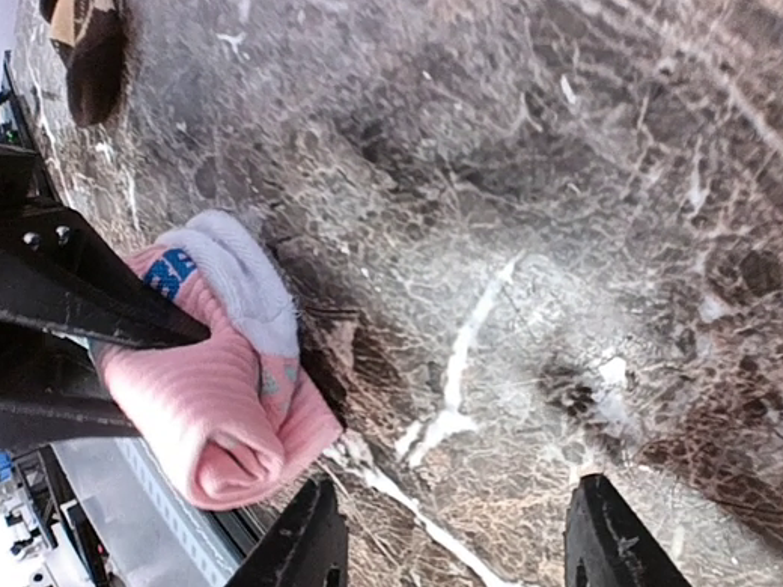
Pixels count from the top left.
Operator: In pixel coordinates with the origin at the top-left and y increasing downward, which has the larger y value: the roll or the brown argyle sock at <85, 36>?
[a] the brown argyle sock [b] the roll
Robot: b
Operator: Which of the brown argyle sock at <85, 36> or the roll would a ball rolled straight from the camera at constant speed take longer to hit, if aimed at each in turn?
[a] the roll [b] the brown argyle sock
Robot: b
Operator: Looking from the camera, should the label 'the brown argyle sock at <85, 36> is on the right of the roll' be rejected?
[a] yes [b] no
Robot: a
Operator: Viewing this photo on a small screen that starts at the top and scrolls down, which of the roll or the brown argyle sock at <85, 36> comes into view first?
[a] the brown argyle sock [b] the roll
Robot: a
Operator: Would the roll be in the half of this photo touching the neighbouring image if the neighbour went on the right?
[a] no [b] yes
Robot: a
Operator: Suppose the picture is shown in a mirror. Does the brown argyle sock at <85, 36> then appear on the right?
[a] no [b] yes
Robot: b
